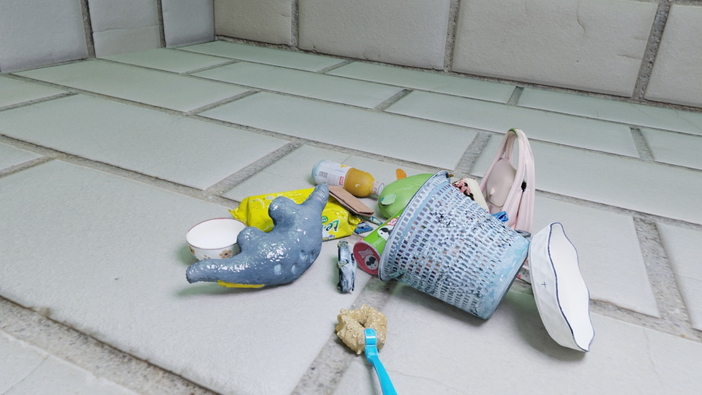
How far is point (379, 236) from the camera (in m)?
0.975
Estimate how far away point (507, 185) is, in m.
1.083
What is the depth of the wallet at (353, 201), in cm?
110.2
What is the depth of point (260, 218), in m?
1.044
